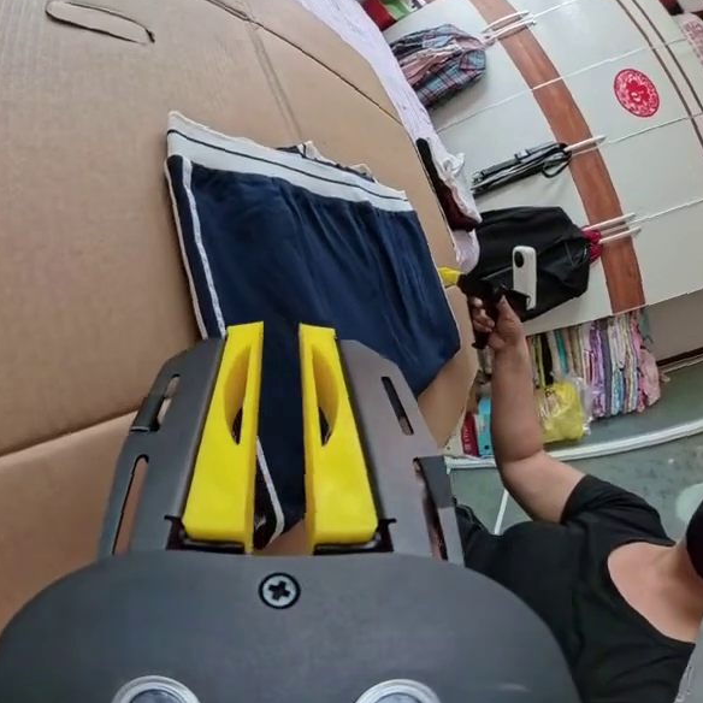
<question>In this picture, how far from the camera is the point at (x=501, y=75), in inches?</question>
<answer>82.6 in</answer>
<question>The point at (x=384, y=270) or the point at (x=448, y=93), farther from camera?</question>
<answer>the point at (x=448, y=93)</answer>
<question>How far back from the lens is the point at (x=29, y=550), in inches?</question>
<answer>4.4 in</answer>
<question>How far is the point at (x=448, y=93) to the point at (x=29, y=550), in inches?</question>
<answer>126.9 in</answer>
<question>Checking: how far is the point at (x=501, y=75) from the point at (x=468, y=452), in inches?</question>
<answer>122.4 in</answer>
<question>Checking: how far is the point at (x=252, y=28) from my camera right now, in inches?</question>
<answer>16.1 in</answer>
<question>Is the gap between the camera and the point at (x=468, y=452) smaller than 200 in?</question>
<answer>yes</answer>
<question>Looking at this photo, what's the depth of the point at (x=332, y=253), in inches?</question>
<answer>16.1 in</answer>
